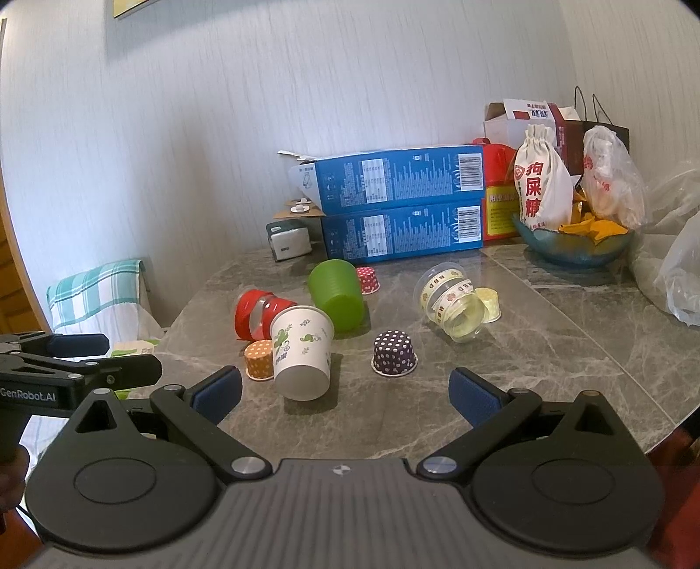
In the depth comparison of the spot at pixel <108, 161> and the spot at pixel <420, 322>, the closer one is the spot at pixel <420, 322>.
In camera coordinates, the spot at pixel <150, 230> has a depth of 80cm.
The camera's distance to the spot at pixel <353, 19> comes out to 61cm.
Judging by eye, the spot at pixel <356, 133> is 75cm from the camera.
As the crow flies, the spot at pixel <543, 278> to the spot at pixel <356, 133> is 56cm.
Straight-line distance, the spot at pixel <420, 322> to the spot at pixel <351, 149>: 54cm.
